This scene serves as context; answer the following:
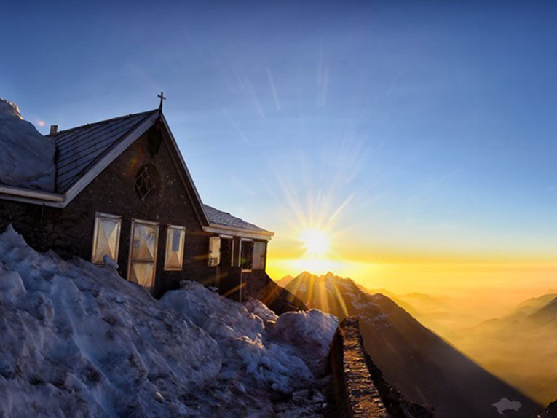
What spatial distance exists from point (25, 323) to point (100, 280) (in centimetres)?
465

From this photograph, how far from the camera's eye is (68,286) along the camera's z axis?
9568mm

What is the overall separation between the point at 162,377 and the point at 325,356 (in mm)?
6985

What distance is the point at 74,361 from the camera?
25.9ft

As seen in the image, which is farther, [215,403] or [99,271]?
[99,271]

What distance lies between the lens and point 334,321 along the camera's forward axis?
56.5ft

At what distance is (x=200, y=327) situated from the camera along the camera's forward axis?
13.8 m

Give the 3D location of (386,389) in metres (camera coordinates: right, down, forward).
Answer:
(4.17, 6.92, 15.50)

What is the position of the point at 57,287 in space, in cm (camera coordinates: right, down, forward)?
(-460, 165, 942)

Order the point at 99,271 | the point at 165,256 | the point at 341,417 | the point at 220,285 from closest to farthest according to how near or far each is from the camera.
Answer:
the point at 341,417
the point at 99,271
the point at 165,256
the point at 220,285

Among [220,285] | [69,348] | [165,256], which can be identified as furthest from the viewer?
[220,285]

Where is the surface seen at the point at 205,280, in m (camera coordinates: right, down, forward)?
(-3.13, 3.16, 18.79)

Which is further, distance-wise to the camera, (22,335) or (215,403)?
(215,403)

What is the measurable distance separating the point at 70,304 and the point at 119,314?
112 cm

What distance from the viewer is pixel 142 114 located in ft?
54.1

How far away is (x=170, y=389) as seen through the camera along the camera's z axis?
9072 millimetres

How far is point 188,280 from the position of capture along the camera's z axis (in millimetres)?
17597

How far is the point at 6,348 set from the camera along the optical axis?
6.91 metres

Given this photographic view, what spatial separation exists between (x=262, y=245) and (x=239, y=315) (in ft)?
28.8

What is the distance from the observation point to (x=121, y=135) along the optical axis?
49.4ft

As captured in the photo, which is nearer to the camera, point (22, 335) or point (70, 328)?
point (22, 335)

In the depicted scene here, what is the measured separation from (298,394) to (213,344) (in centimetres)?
277

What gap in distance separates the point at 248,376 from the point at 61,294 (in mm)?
5198
